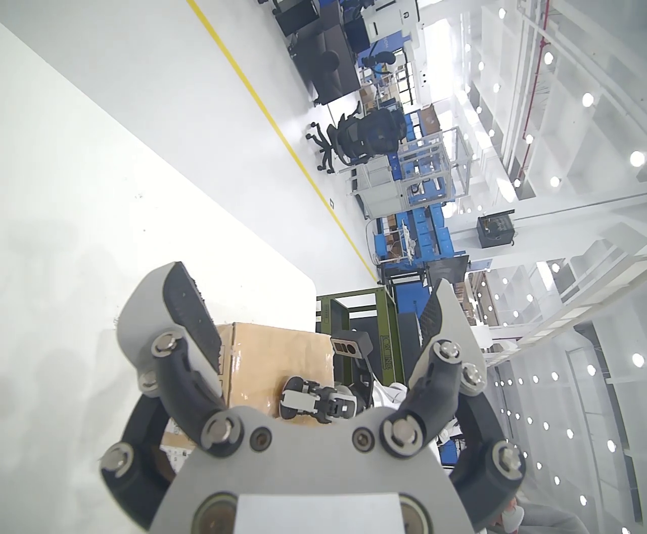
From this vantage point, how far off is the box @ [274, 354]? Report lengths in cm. 34.4 centimeters
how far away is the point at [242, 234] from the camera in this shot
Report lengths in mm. 580 millimeters
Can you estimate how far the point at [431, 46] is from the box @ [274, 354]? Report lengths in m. 7.041 meters
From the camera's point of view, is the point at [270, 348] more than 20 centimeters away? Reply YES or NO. YES
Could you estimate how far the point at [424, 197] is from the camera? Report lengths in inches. 183.3 inches
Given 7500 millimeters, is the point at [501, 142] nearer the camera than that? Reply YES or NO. YES
